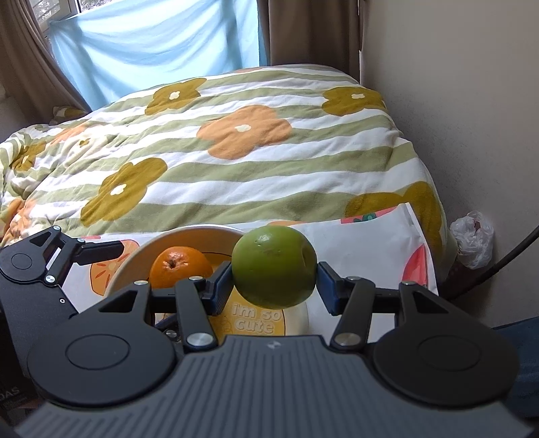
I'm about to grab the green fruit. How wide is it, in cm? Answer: 4.3
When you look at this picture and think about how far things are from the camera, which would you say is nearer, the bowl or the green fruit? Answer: green fruit
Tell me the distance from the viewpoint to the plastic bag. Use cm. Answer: 52.4
